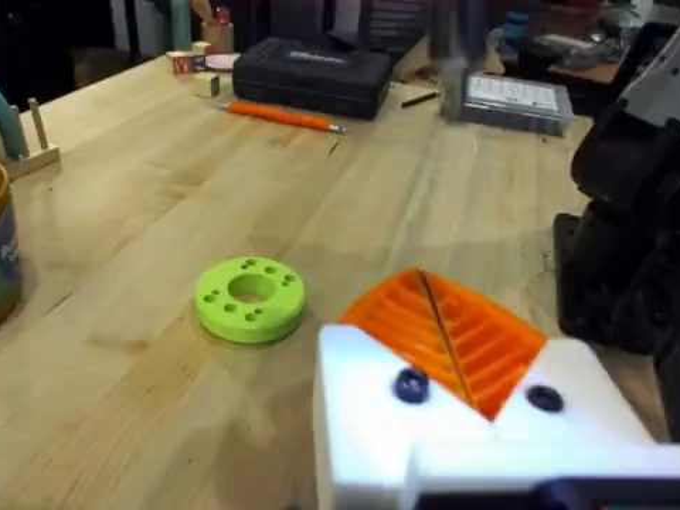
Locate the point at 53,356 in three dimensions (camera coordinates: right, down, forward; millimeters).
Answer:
(-204, 72, 352)

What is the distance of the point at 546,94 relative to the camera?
887 millimetres

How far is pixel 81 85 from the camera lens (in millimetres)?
2236

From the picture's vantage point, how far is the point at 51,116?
0.684m

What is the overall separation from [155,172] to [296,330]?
0.303m

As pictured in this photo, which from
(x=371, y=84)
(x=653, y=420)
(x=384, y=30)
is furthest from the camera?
(x=384, y=30)

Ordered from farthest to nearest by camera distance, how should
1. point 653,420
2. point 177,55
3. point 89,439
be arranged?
1. point 177,55
2. point 653,420
3. point 89,439

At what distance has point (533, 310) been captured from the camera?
46.0 cm

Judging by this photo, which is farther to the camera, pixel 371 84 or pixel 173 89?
pixel 173 89

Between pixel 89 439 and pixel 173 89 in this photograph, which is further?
pixel 173 89

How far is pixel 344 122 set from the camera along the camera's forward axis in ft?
2.549

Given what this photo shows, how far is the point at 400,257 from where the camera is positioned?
1.644 ft

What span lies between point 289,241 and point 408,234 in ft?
0.408

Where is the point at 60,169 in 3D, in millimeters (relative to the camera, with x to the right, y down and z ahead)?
(-321, -99, 570)

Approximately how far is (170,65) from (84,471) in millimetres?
817

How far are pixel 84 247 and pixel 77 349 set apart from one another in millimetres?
131

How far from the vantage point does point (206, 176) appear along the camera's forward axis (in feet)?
1.948

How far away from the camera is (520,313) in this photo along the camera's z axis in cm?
45.5

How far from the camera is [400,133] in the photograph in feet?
2.497

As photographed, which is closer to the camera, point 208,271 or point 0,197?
point 0,197

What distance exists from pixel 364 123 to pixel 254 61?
19.6 cm

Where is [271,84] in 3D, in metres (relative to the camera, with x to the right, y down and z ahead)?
(-0.106, -0.262, 0.787)

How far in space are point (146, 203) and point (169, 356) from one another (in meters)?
0.224
